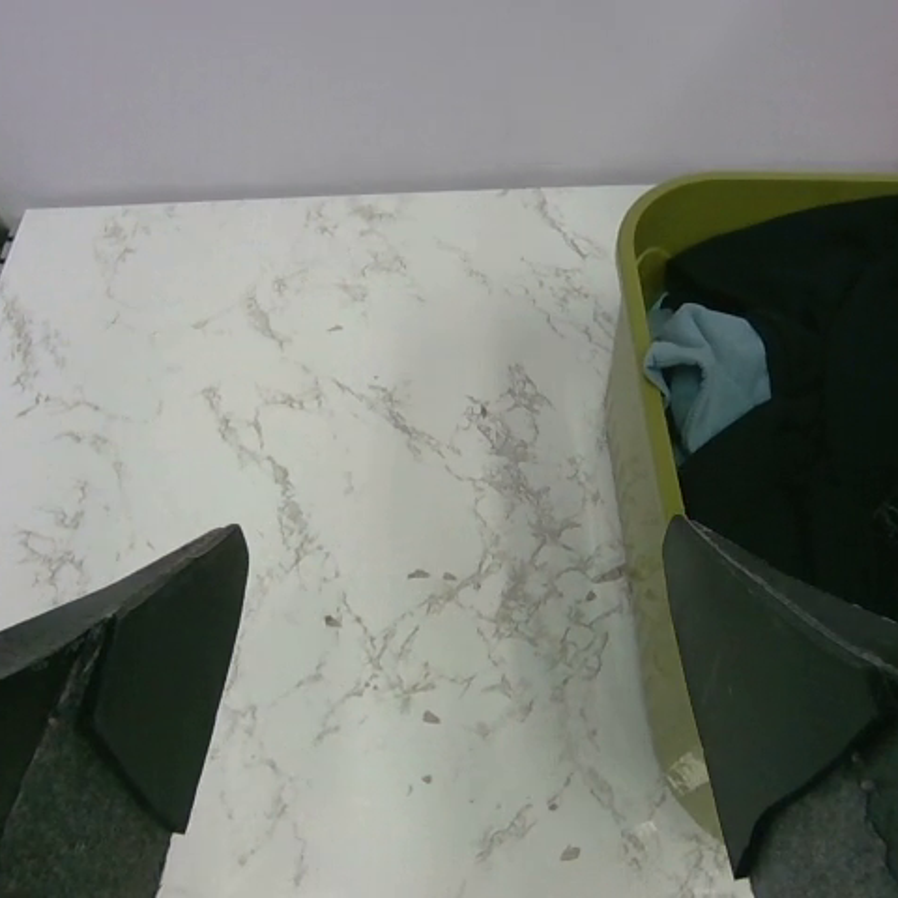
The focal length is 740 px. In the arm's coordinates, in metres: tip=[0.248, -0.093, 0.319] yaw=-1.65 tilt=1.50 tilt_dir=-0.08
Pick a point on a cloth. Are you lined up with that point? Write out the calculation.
Cloth: pixel (706, 360)
Going straight down, the gripper lands at: (441, 814)
Offset right in the image: about 0.126 m
Offset up in the image: about 0.174 m
Image right, in the arm's axes = (cos(yaw), sin(yaw)) = (cos(-1.65), sin(-1.65)) = (-0.079, -0.997)
Image up, in the arm's axes = (-sin(yaw), cos(yaw)) = (0.997, -0.079)
Move = offset right * image right + offset up * image up = 0.126 * (-0.079, -0.997) + 0.174 * (0.997, -0.079) = (0.164, -0.139) m
New position = tip + move = (0.248, -0.093) + (0.164, -0.139) = (0.412, -0.232) m
Distance to move = sqrt(0.164^2 + (-0.139)^2) = 0.215 m
Lined up (within 0.02 m)? 0.215 >= 0.02, so no
